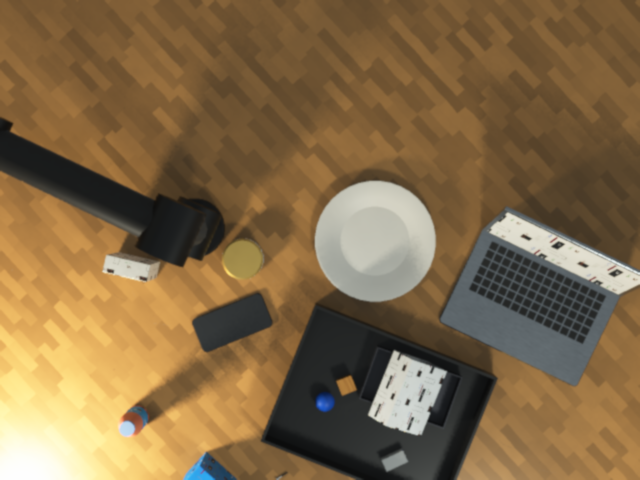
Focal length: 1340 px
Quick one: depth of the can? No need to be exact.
2.8m.
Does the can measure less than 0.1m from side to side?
Yes.
